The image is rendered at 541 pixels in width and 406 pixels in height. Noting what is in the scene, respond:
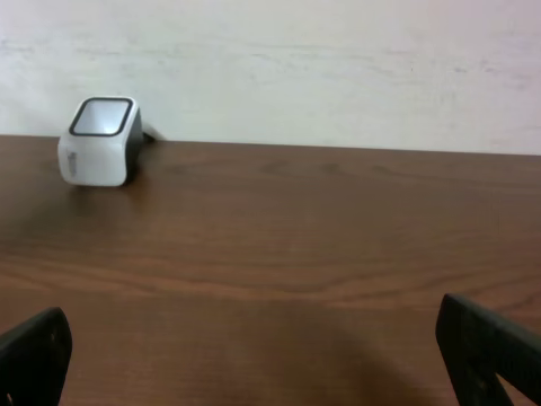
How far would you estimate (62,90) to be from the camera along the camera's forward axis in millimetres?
564

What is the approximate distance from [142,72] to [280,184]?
279 mm

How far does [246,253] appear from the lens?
376 millimetres

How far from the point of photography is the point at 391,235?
416 mm

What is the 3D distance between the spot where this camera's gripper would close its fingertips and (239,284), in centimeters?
24.8

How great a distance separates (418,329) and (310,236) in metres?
0.143

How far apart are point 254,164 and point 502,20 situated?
0.394 m

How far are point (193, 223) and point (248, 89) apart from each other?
258mm

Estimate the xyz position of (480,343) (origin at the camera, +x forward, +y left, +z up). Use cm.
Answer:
(8.1, -4.5, -3.0)

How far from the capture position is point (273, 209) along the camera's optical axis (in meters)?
0.450

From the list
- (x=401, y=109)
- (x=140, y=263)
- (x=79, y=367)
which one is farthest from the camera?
(x=401, y=109)

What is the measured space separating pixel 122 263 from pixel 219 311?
117mm

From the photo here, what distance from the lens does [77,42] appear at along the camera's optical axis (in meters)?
0.526

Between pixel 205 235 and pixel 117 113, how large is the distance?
22.9cm

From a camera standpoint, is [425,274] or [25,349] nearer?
[25,349]

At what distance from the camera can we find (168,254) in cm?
36.8

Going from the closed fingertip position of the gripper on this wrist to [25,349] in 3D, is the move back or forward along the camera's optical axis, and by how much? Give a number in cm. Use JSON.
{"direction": "back", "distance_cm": 2.2}

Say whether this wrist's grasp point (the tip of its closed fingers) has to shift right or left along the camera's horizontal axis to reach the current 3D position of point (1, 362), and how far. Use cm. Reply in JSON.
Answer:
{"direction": "left", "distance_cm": 4.5}

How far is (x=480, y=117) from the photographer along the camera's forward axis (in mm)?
595

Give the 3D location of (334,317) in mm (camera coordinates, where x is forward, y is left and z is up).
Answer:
(312, -53, -96)

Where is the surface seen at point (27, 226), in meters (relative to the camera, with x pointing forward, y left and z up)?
(0.396, 0.277, -0.026)

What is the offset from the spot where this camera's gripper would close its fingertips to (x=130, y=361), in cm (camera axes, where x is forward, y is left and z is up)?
(17.0, 9.8, -8.4)

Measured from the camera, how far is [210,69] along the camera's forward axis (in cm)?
55.0

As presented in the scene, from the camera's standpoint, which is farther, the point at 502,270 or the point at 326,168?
the point at 326,168

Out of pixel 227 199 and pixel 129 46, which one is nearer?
pixel 227 199

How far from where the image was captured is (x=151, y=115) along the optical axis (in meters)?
0.589

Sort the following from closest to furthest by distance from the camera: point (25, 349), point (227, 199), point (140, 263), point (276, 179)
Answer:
point (25, 349) → point (140, 263) → point (227, 199) → point (276, 179)
